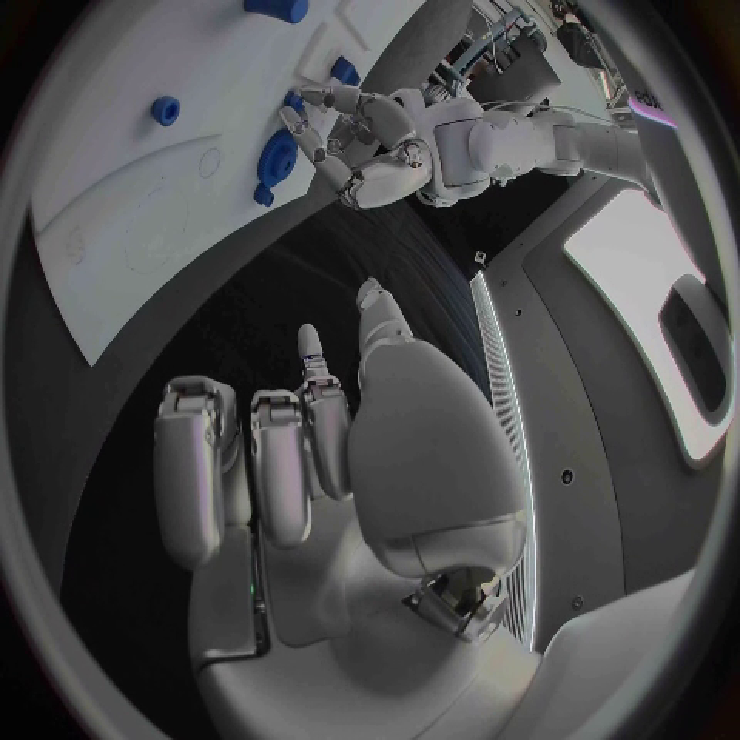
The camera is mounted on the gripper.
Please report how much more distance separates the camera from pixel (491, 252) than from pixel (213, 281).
223 cm
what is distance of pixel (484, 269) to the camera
263 cm
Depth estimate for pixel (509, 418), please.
164 cm
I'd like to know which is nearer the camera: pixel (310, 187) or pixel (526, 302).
pixel (310, 187)
